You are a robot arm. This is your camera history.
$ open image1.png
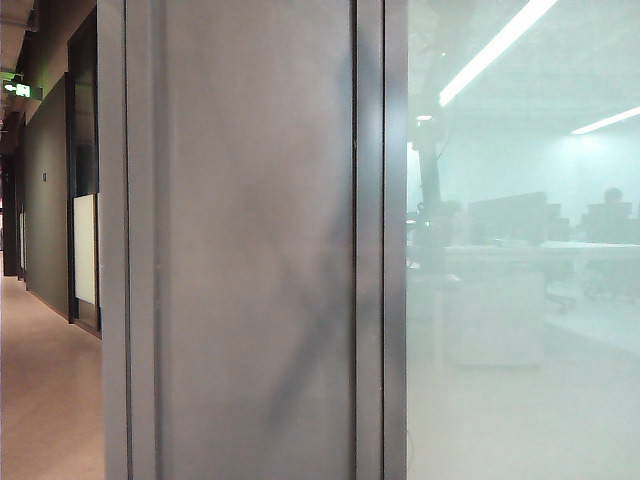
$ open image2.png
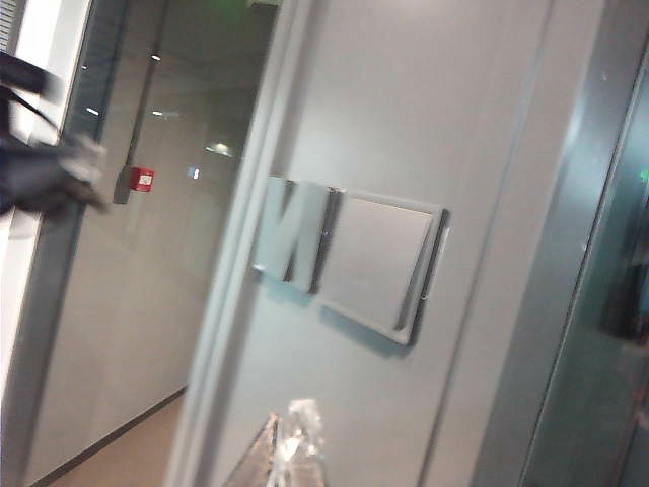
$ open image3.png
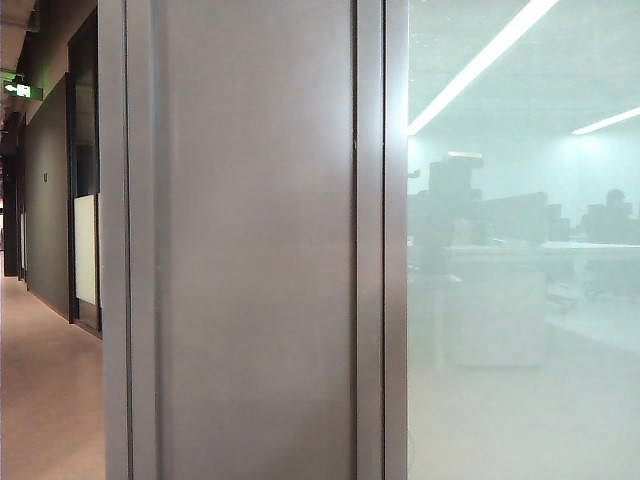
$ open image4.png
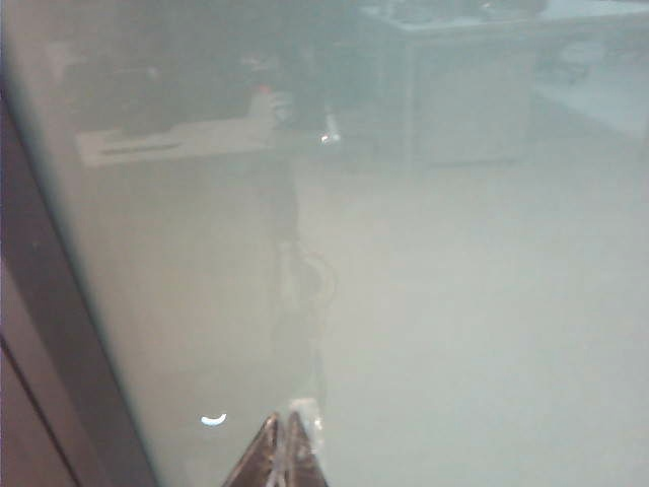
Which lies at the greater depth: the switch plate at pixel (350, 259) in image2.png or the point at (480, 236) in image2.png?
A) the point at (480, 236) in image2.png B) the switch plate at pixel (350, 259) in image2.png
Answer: B
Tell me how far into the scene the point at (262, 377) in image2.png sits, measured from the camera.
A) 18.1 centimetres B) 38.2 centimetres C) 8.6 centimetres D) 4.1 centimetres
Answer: B
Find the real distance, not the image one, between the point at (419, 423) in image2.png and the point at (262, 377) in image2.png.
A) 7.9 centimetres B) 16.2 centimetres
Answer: B
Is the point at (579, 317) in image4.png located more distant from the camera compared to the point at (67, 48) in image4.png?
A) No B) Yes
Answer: B
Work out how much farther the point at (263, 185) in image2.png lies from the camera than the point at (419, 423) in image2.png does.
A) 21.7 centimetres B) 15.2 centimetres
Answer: B
